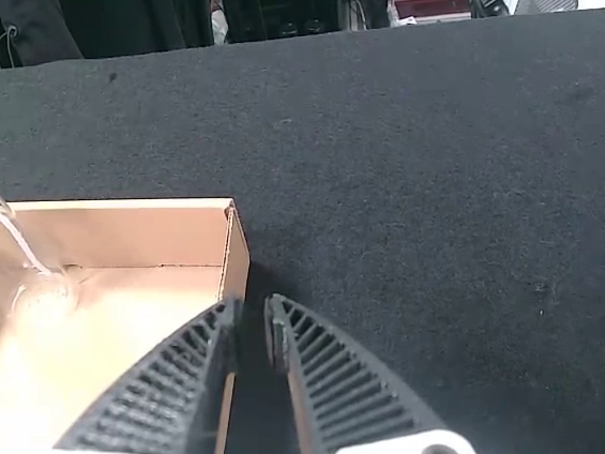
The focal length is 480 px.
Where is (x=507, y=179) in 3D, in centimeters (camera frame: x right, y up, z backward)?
(12.4, 2.9, -29.5)

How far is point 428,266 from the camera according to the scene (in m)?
0.265

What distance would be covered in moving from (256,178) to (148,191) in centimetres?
7.1

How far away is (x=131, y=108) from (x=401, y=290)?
24.7 centimetres

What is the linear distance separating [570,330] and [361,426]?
0.191 m

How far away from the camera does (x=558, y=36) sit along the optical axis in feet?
1.217

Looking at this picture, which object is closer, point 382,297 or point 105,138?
point 382,297

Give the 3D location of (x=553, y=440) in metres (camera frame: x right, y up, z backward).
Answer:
(0.108, -0.092, -0.208)

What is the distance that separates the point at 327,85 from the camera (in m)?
0.363

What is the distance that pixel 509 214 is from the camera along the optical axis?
0.279 m

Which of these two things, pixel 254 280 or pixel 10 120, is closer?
pixel 254 280

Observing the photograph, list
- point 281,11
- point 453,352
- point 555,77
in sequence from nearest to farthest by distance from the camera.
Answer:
point 453,352
point 555,77
point 281,11

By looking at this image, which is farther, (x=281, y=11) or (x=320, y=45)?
(x=281, y=11)

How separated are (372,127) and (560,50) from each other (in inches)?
6.26

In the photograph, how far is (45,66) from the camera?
0.411 meters

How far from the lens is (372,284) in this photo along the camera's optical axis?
0.856 feet

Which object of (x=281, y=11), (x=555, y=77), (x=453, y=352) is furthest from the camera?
(x=281, y=11)

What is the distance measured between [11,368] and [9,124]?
20.6 centimetres

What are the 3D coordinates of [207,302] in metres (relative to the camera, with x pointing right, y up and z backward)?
(-0.052, -0.041, -0.262)

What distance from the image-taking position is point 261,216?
0.296m

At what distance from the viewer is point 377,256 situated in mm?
271

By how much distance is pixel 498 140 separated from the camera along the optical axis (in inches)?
12.38

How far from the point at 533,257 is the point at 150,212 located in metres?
0.204
